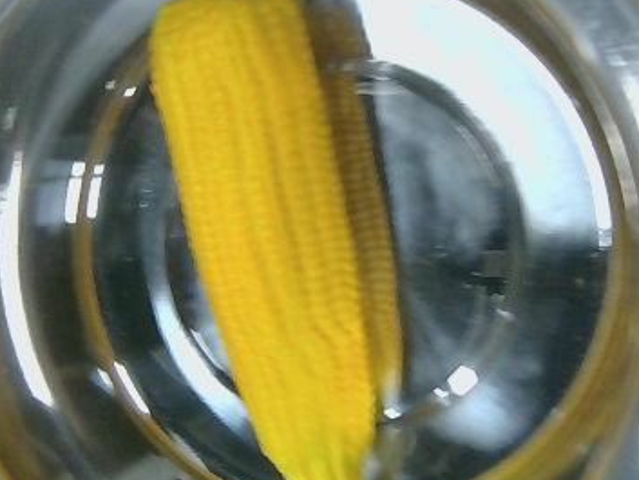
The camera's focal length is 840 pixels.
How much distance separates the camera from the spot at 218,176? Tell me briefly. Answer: 24.7 centimeters.
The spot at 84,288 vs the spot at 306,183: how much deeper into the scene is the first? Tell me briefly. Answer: Roughly 5.5 centimeters.
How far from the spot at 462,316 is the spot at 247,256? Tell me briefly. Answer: My estimate is 8.4 centimeters.
